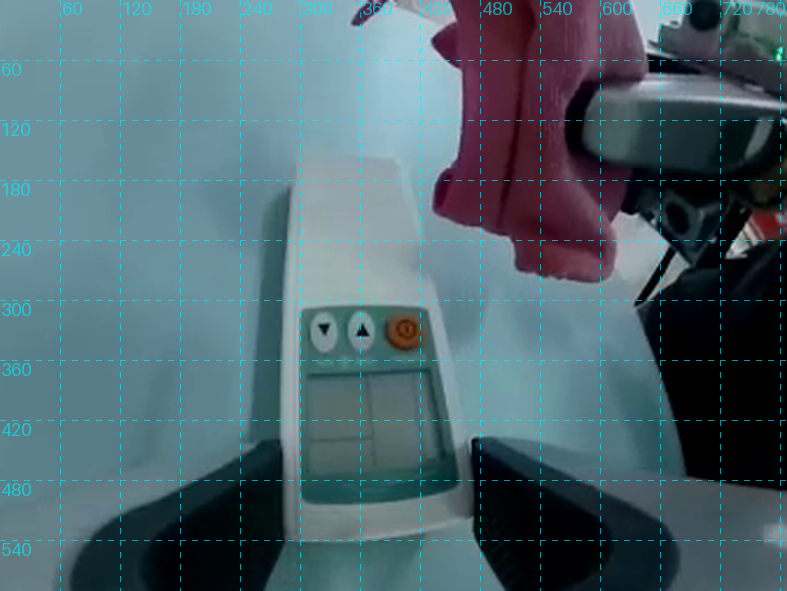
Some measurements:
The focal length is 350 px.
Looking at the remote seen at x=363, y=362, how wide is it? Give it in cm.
Best guess: 5.0cm.

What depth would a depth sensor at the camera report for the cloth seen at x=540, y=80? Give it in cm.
The camera is 8.7cm from the cloth seen at x=540, y=80.

